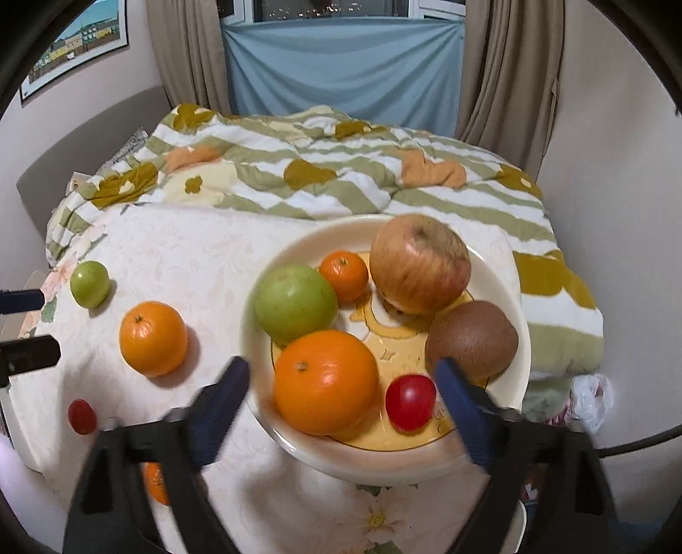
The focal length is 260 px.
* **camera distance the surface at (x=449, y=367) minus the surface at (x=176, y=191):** -55 centimetres
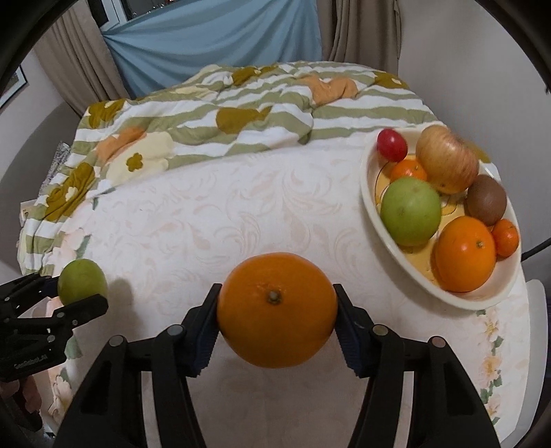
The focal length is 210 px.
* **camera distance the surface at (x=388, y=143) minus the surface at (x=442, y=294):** 5 centimetres
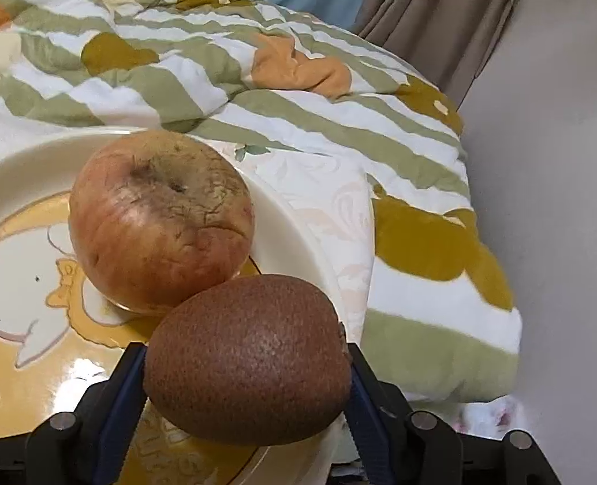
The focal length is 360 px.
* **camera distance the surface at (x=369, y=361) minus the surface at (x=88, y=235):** 24 centimetres
